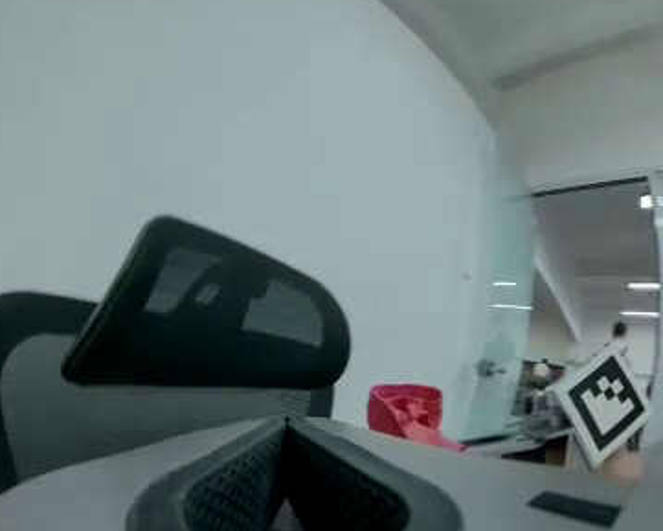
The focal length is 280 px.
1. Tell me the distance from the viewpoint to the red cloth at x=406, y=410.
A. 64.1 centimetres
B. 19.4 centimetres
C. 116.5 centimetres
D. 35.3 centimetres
B
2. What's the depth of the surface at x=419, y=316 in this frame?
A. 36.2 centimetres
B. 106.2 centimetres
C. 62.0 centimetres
B
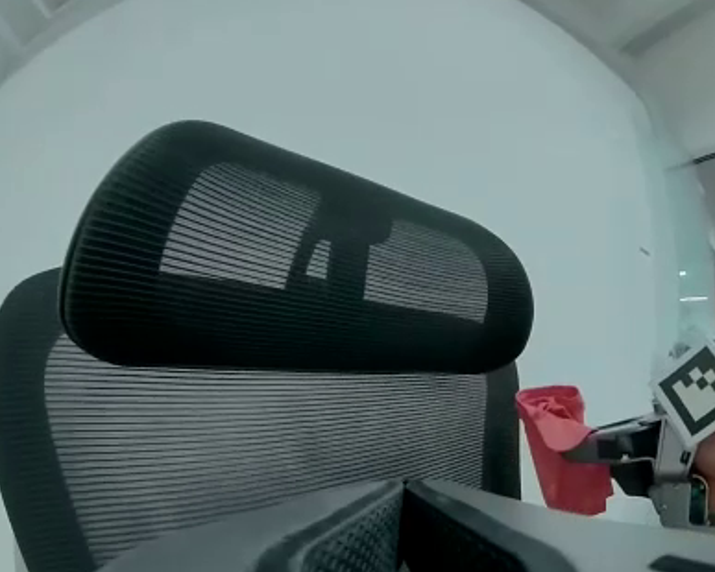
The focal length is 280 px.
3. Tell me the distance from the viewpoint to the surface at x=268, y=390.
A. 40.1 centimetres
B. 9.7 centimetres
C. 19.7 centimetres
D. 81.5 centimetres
C
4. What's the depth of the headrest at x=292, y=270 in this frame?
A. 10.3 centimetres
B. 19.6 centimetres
B
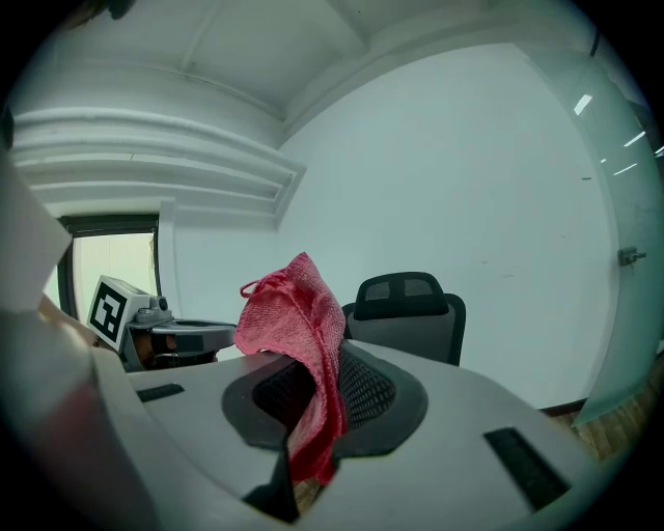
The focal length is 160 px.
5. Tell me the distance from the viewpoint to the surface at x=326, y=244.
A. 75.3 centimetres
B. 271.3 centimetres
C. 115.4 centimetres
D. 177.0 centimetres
C
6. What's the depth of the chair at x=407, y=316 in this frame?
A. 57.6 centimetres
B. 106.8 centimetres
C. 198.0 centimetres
A
